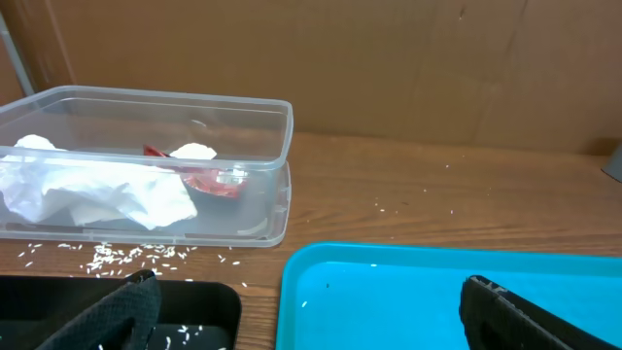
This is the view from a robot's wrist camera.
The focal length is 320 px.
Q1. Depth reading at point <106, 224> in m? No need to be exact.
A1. about 0.33 metres

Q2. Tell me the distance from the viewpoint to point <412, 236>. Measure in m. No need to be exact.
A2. about 0.38 metres

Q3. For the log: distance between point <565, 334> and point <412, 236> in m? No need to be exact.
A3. about 0.33 metres

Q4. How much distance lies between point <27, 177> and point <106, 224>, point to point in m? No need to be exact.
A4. about 0.08 metres

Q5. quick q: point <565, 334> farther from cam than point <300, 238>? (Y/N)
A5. N

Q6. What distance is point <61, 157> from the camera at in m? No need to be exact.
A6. about 0.28 metres

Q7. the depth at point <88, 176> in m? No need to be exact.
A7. about 0.30 metres

